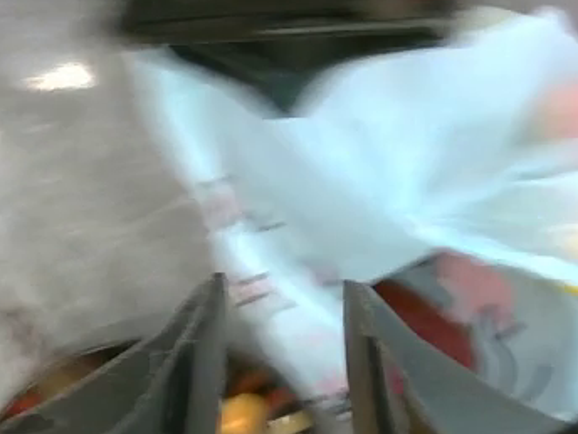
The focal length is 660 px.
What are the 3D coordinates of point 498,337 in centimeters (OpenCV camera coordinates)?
(14.4, 8.3, 45.2)

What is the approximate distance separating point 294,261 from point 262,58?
0.103 meters

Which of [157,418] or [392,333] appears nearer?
[157,418]

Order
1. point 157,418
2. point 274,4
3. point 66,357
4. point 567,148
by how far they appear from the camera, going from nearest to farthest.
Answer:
point 157,418 → point 274,4 → point 567,148 → point 66,357

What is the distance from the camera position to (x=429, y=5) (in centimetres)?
13.9

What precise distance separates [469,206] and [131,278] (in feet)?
0.691

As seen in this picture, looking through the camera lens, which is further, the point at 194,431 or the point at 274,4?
the point at 274,4

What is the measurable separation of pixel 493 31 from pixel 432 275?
0.168 m

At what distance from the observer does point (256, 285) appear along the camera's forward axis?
27.7 centimetres

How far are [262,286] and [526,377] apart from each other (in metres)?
0.266

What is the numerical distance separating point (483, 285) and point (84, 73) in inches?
11.64

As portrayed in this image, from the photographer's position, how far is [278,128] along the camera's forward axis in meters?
0.280

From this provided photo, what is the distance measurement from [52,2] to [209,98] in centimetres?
19.7

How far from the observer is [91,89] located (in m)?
0.403

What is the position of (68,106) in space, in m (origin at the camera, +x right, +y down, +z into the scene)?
(-0.135, -0.067, 0.401)

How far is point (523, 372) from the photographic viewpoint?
456 millimetres

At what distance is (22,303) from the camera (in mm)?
394

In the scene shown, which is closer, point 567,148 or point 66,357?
point 567,148

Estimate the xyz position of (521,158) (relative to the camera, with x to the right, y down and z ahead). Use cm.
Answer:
(11.9, -3.0, 33.5)

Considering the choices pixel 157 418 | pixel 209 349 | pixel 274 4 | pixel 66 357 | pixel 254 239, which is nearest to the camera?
pixel 157 418

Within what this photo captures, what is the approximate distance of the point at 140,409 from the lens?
79mm

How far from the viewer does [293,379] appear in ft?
1.389

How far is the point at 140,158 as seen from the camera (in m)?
0.408
